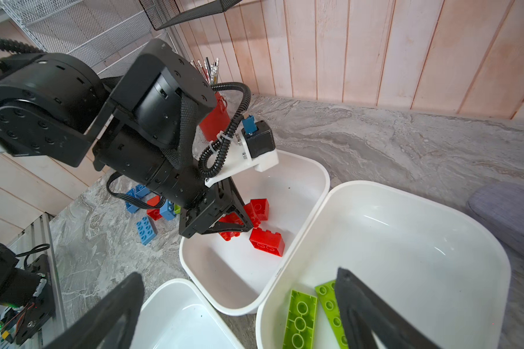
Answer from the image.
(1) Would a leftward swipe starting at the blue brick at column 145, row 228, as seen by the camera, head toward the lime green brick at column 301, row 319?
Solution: No
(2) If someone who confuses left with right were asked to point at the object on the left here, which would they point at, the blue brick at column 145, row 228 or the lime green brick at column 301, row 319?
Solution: The lime green brick
